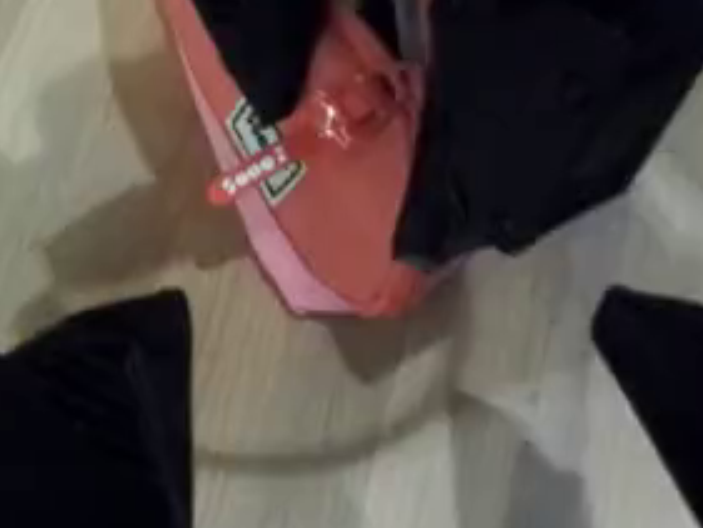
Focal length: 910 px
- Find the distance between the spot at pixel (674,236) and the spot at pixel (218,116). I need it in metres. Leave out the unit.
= 0.177
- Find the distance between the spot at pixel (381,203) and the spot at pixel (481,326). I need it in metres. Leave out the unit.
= 0.085
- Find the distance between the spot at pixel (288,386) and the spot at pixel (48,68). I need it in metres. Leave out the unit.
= 0.157
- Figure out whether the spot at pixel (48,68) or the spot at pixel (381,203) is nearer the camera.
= spot at pixel (381,203)
